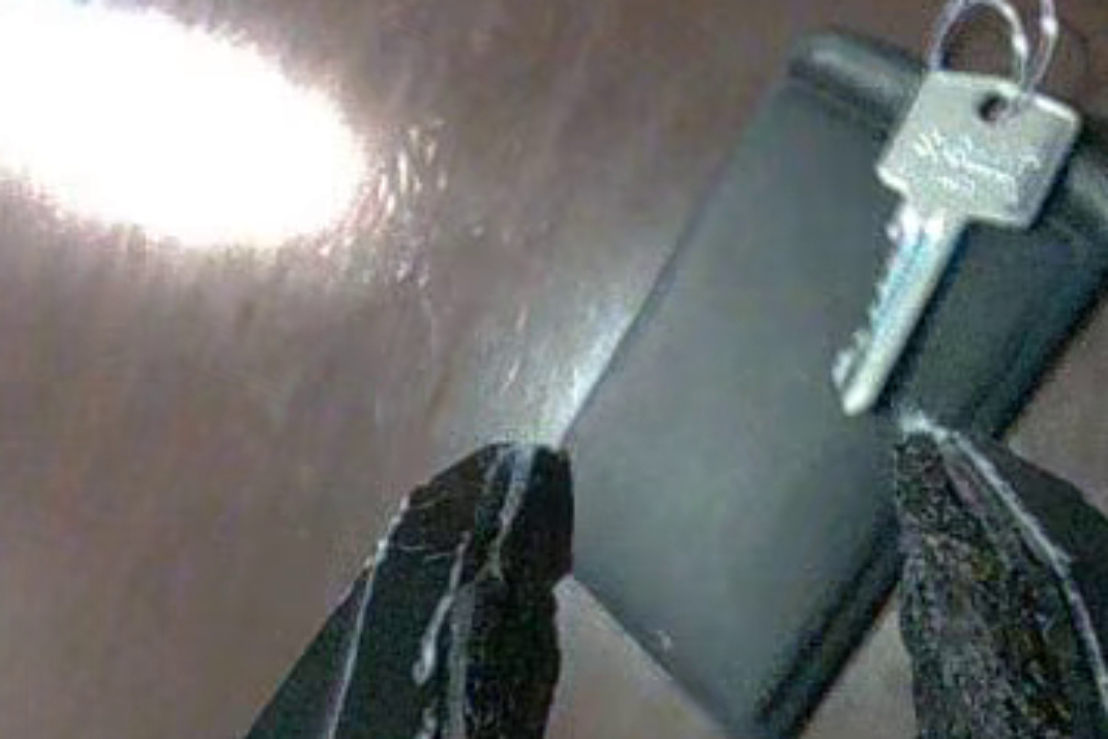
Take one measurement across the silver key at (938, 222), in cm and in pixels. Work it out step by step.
True size ≈ 5.0 cm
Endpoints: (841, 405), (1013, 85)
Apparent size = √((1013 - 841)² + (405 - 85)²) = 363 px
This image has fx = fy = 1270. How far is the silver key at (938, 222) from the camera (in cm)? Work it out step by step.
Distance = focal length · true size / apparent size = 1270 · 5.0 / 363 = 17.5 cm
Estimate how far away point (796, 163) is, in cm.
19.9
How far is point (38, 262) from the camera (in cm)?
35.8
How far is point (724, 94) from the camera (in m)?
0.214
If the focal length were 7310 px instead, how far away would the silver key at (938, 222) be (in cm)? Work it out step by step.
Distance = focal length · true size / apparent size = 7310 · 5.0 / 363 = 100.7 cm
